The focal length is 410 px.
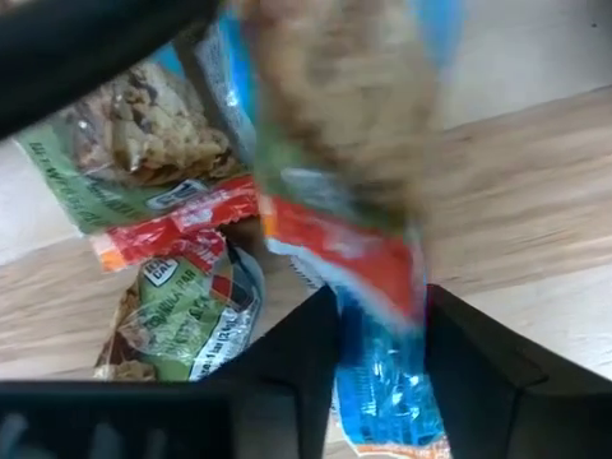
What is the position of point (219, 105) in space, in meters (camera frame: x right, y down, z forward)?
(-0.018, -0.026, 0.088)

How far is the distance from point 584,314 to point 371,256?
0.226ft

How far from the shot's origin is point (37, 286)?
0.416ft

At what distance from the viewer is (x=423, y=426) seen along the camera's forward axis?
0.10 metres

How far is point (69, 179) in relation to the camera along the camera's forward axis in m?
0.08

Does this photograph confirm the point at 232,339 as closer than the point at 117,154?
No

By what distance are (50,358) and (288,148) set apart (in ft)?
0.35

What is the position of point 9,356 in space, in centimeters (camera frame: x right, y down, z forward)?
(-9.3, 4.0, 13.8)

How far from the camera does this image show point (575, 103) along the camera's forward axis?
0.301ft

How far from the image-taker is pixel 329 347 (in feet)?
0.28

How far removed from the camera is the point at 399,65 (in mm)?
84

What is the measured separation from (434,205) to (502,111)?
0.091 feet

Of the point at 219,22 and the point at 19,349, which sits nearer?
the point at 219,22

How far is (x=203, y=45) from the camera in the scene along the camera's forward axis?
0.279ft

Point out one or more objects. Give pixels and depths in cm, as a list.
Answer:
- crinkly blue-and-red wrapped granola bar [361, 287]: 9.3 cm

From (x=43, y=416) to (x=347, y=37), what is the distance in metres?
0.07

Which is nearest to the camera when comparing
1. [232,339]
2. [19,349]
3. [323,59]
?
[323,59]

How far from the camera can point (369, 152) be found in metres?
0.09
